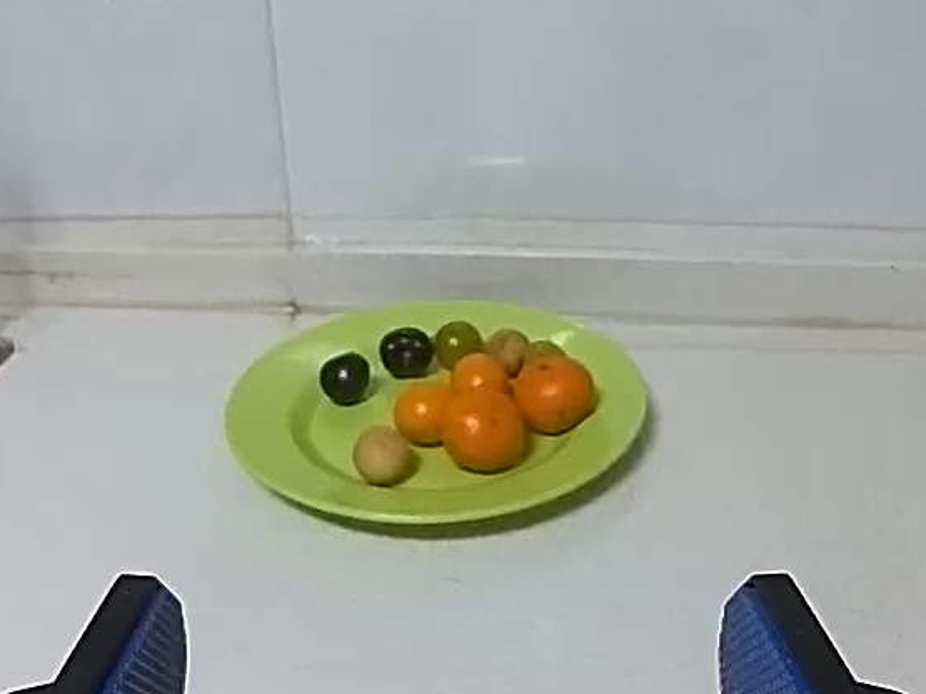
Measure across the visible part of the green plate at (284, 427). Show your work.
Physical size ≈ 21.8 cm
Edges: (226, 413), (646, 413)
Apparent size = 646 − 226 = 420 px
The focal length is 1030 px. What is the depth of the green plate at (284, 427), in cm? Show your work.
Distance = focal length × physical size ÷ apparent size = 1030 × 21.8 ÷ 420 = 53.5 cm
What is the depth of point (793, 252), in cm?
61.5
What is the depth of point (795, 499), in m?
0.467
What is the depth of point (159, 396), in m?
0.585
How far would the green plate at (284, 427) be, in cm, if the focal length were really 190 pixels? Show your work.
Distance = focal length × physical size ÷ apparent size = 190 × 21.8 ÷ 420 = 9.9 cm
